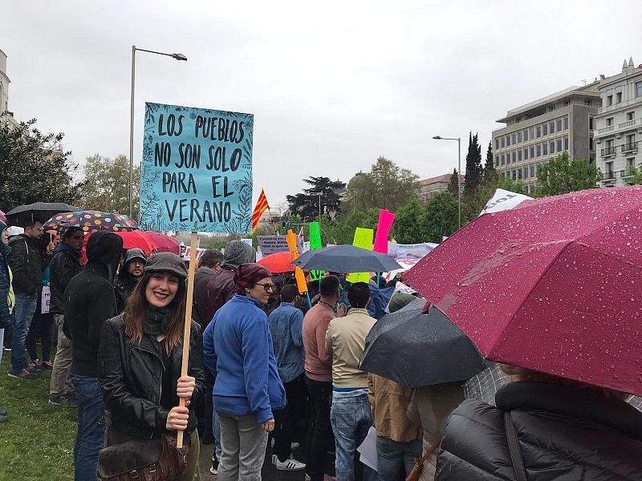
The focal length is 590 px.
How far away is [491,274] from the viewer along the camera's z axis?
1.73 meters

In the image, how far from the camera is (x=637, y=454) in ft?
4.89

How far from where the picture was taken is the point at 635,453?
1.49 meters

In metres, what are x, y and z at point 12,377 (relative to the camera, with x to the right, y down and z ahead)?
(-3.94, 1.75, 7.55)

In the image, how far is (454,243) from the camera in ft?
6.99

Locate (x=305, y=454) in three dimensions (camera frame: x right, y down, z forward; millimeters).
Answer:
(-171, 2344, 6449)

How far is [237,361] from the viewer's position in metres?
4.27

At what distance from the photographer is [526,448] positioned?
1537mm

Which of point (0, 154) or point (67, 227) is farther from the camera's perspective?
point (0, 154)

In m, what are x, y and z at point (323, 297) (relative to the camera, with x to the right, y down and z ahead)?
(0.02, 0.54, 5.59)

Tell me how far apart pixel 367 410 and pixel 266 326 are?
53.5 inches

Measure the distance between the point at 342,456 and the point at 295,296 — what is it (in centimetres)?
207

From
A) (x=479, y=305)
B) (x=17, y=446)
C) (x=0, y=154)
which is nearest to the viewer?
(x=479, y=305)

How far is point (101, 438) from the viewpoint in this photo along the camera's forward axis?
408 centimetres

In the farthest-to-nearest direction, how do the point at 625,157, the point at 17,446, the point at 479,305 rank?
the point at 625,157 > the point at 17,446 > the point at 479,305

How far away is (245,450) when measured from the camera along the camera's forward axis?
14.1ft

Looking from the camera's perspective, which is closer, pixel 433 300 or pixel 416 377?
pixel 433 300

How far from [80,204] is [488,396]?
98.4 feet

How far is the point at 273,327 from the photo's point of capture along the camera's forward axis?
5.98 metres

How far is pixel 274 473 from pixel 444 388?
2.90m

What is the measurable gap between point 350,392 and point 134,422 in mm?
2275

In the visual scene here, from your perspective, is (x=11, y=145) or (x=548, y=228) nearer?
(x=548, y=228)

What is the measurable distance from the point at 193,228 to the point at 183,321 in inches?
24.6
